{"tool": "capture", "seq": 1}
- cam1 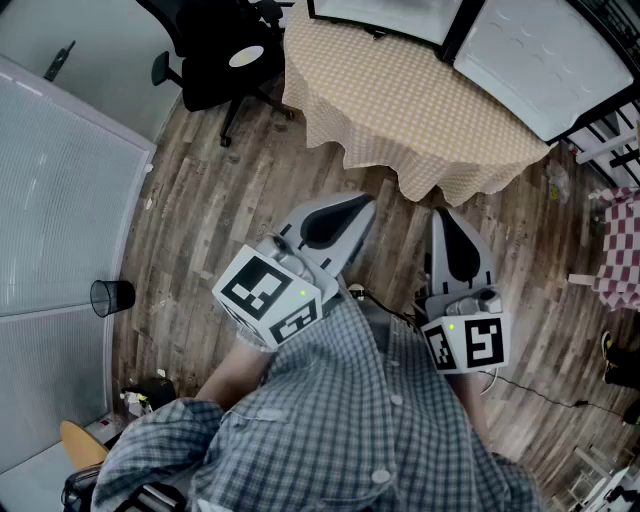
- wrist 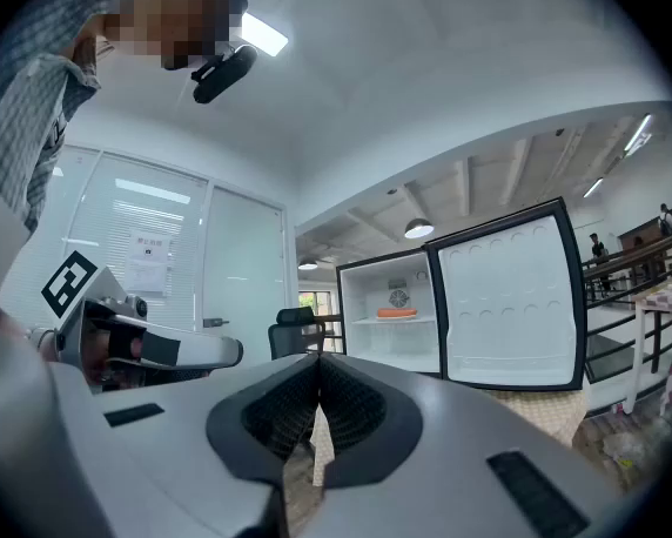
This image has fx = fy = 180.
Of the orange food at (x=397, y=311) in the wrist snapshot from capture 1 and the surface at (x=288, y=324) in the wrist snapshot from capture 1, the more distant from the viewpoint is the surface at (x=288, y=324) in the wrist snapshot from capture 1.
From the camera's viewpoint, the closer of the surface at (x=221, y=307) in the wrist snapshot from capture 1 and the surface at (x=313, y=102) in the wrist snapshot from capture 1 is the surface at (x=221, y=307) in the wrist snapshot from capture 1.
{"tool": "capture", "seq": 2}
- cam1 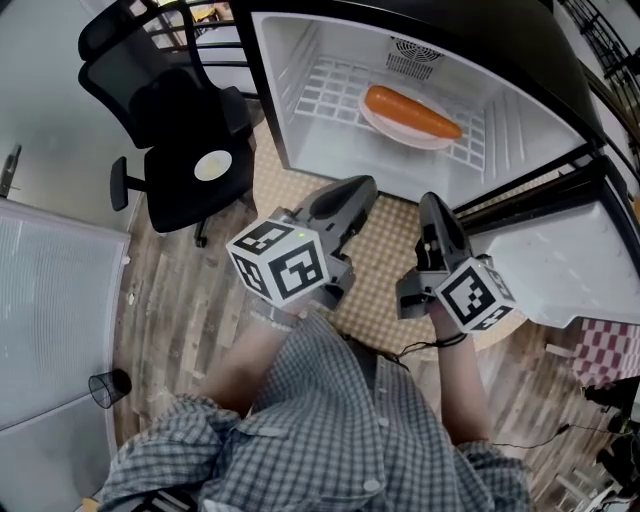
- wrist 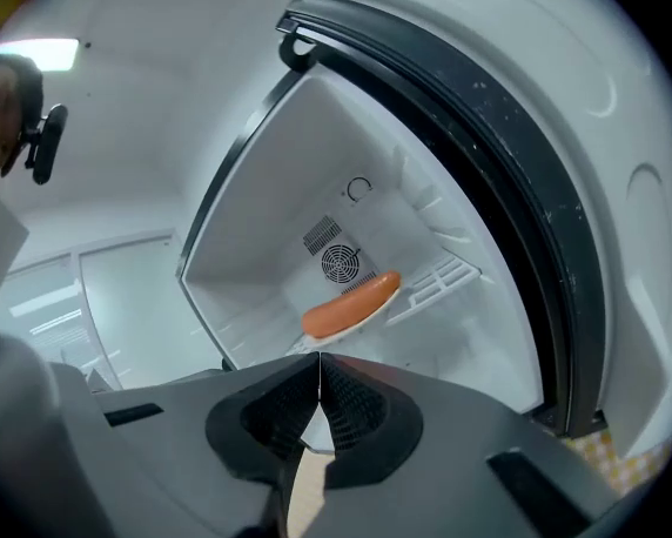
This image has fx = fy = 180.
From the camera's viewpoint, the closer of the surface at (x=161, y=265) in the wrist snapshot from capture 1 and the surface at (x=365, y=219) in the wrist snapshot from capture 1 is the surface at (x=161, y=265) in the wrist snapshot from capture 1.
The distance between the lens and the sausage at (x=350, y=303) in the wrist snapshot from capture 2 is 0.22 m.
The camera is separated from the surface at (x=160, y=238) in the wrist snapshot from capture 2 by 1.20 m.
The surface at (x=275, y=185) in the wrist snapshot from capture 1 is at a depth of 2.10 m.
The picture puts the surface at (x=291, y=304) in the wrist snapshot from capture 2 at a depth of 0.43 m.
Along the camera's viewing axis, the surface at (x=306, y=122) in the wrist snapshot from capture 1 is 2.19 m out.
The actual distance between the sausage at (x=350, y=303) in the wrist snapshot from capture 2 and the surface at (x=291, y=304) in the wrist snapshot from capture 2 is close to 0.25 m.
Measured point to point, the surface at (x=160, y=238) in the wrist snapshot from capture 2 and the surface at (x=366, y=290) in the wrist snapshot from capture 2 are 1.96 m apart.
